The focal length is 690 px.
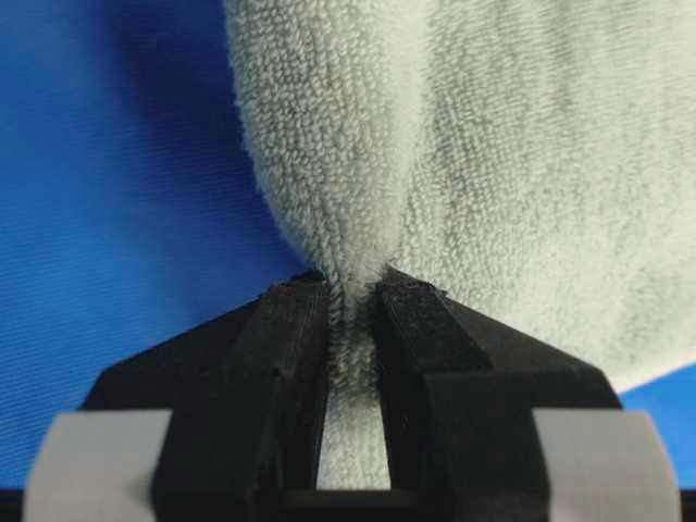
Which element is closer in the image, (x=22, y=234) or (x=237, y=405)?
(x=237, y=405)

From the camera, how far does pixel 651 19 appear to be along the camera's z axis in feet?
0.618

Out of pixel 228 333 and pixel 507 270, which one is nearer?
pixel 228 333

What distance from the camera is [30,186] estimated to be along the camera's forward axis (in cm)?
14.3

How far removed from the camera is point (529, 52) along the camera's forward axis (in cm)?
17.3

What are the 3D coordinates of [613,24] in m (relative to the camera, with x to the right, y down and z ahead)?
(0.074, -0.062, 0.184)

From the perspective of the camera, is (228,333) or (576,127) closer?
(228,333)

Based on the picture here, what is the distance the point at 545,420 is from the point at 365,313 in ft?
0.219

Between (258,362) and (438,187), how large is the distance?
0.086m

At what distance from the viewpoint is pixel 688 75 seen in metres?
0.196

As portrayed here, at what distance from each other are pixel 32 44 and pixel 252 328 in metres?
0.078

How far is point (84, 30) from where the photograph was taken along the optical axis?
14.1 centimetres

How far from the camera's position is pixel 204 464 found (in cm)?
7.0

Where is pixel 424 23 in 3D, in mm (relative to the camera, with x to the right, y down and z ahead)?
(21, -54, 160)

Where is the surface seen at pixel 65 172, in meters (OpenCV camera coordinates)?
(-0.057, -0.018, 0.145)

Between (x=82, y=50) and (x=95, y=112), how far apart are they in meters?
0.013

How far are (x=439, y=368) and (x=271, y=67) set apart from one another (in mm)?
69

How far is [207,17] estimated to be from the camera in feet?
0.488

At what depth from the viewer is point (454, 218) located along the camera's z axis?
165mm

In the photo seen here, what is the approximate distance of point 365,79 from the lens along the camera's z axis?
13.5 centimetres
